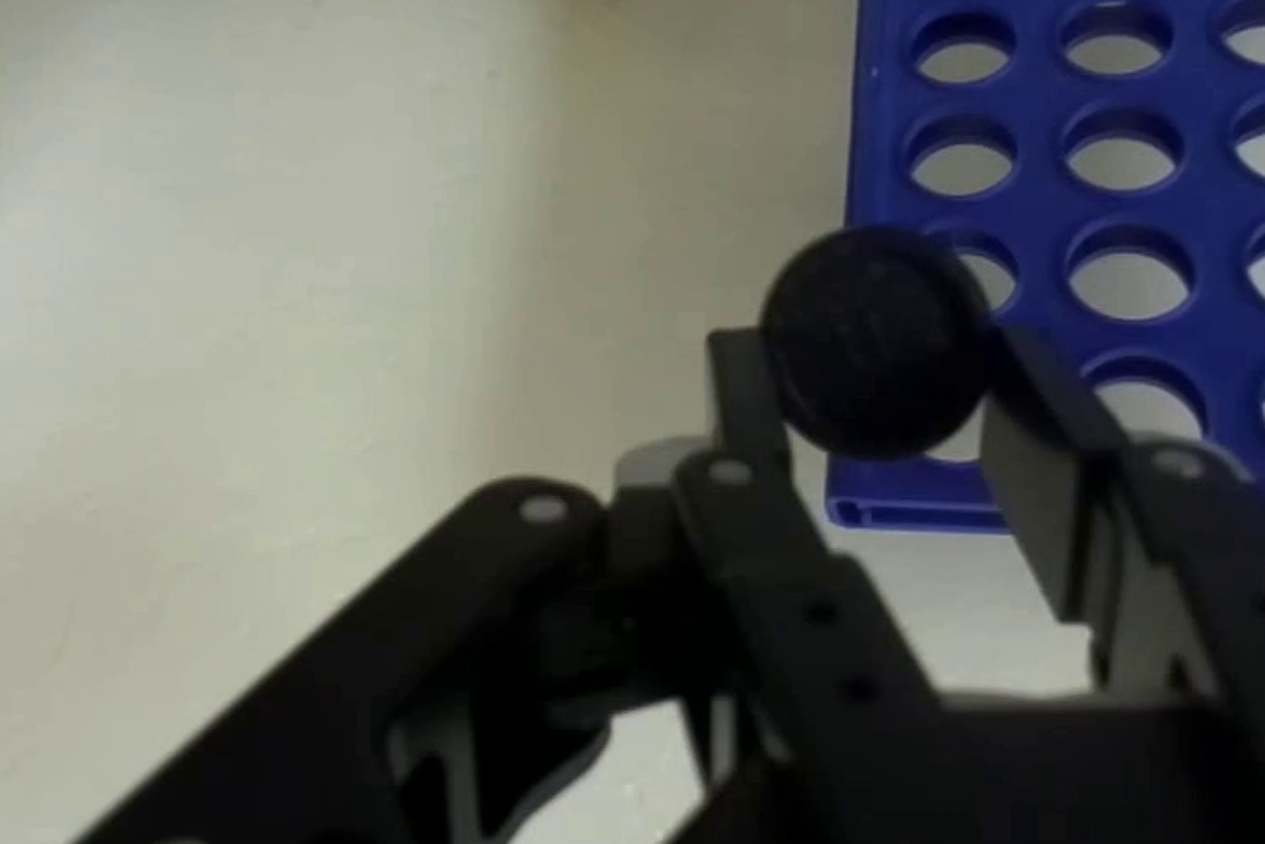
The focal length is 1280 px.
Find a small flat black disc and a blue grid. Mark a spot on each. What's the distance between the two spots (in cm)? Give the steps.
Small flat black disc: pixel (874, 338), depth ≈ 16.8 cm
Blue grid: pixel (1199, 33), depth ≈ 28.5 cm
Offset in the image plane ≈ 11.0 cm
Depth offset = 28.5 - 16.8 = 11.7 cm
Total distance = √(offset in the image plane² + depth offset²) = √(11.0² + 11.7²) = 16.1 cm
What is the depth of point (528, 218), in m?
0.40
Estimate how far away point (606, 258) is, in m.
0.39
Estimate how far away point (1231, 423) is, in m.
0.23
